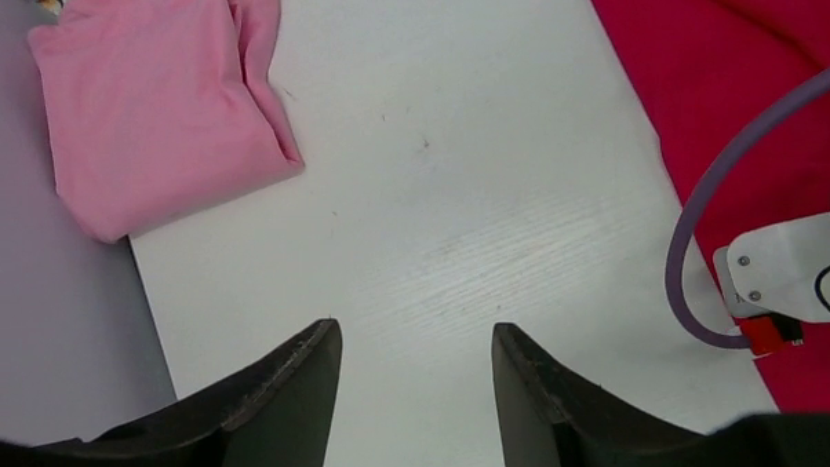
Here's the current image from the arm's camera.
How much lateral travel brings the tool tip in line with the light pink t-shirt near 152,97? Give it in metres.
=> left by 0.239 m
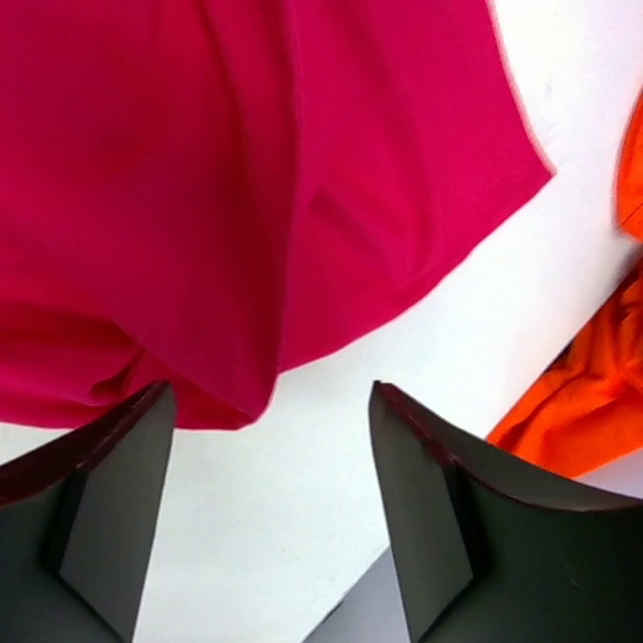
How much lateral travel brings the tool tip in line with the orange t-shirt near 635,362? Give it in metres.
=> right by 0.251 m
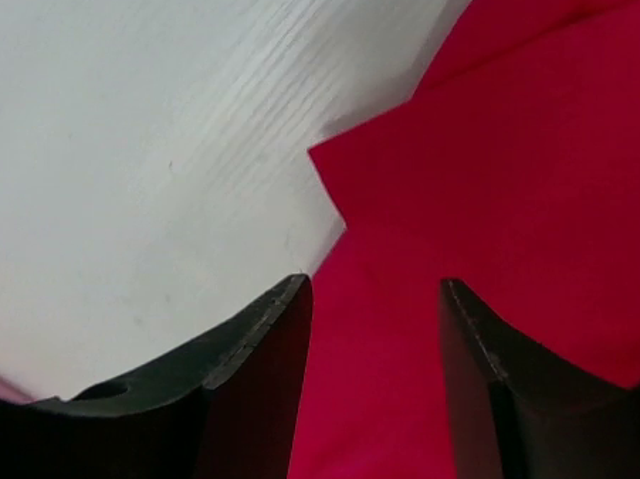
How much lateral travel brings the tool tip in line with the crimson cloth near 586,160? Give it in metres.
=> right by 0.082 m
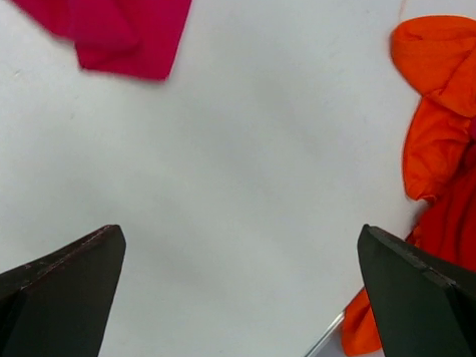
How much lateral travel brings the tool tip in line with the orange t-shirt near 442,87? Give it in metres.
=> right by 0.253 m
